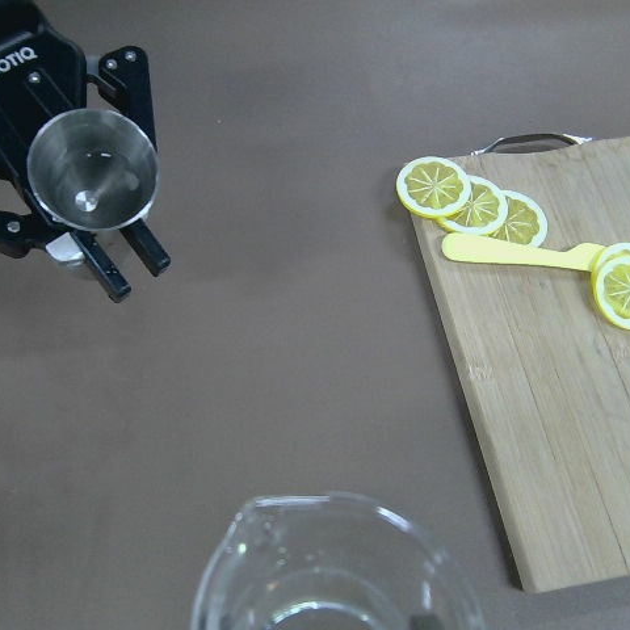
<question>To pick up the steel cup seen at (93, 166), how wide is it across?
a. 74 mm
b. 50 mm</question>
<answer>b. 50 mm</answer>
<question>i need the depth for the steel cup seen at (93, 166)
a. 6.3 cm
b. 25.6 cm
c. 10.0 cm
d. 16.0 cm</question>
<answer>b. 25.6 cm</answer>
